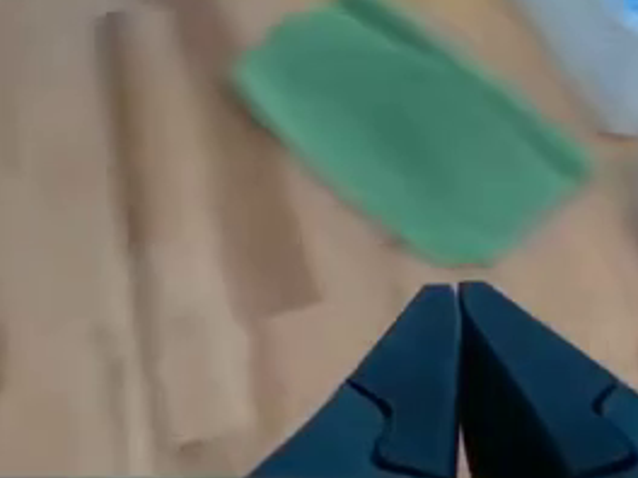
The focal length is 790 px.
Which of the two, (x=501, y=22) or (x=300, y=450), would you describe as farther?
(x=501, y=22)

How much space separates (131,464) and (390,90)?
0.236 metres

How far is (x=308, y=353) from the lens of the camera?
1.189 feet

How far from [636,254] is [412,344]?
34.6cm

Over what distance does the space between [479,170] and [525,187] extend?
0.085 feet

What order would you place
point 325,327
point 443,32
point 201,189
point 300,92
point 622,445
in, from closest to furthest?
point 622,445, point 325,327, point 201,189, point 300,92, point 443,32

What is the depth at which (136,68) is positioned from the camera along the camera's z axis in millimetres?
461

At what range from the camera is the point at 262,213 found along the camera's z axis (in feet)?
1.330

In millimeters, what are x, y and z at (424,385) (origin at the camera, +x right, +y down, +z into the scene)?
(10, 13, 74)

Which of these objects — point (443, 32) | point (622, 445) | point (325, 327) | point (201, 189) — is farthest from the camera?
point (443, 32)

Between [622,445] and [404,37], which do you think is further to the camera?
[404,37]

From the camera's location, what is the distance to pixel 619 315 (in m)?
0.374

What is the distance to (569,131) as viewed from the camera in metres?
0.439

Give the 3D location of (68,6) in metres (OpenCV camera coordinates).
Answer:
(-0.153, -0.145, 0.489)

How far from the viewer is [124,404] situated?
34.8 centimetres

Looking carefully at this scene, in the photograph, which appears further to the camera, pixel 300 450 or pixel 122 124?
pixel 122 124

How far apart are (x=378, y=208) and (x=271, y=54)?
0.124m

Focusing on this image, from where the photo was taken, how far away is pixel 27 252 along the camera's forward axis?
39.0 centimetres

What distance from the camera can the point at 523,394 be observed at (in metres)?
0.071

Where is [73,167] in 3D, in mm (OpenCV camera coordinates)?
(-126, -38, 419)

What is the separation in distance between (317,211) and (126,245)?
0.312 feet

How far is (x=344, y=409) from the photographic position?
70 millimetres

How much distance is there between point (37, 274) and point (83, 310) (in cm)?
3.1
